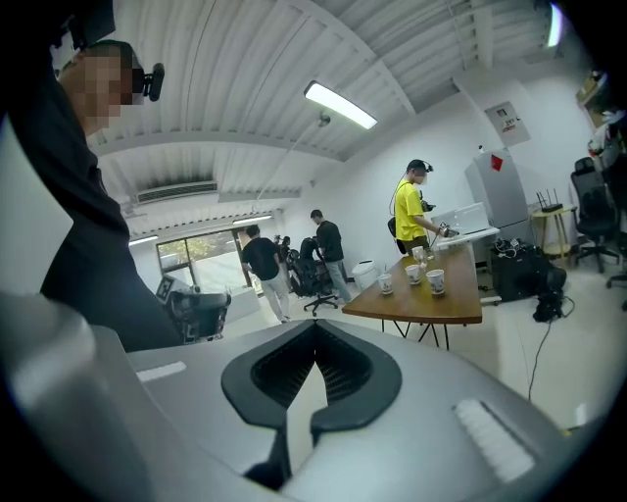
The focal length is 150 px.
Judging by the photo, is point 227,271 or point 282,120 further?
point 227,271

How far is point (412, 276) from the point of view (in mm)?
694

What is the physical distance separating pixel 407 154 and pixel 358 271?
225.7 cm

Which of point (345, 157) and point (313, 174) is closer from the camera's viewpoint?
point (345, 157)

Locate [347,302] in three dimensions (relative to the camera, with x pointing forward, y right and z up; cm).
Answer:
(243.5, 53.9, -98.1)

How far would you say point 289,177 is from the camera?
11.381ft

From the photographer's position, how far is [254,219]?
429.5 cm

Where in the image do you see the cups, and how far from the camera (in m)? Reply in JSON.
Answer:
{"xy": [436, 281], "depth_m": 0.501}

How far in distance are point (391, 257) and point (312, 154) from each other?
8.040 feet

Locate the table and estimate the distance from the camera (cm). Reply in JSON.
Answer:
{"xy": [436, 305], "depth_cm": 44.0}

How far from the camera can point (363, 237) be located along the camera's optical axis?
10.126ft

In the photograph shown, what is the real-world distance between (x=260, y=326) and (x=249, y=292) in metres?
1.19

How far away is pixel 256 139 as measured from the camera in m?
1.80

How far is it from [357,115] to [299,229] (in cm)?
369.0

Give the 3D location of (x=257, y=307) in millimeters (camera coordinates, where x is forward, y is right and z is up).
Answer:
(3506, -1517, -1589)

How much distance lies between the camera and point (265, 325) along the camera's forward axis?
2.54 metres

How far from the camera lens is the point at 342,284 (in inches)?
95.76

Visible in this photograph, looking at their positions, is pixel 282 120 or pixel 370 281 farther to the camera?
pixel 370 281

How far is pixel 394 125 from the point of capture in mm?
2044
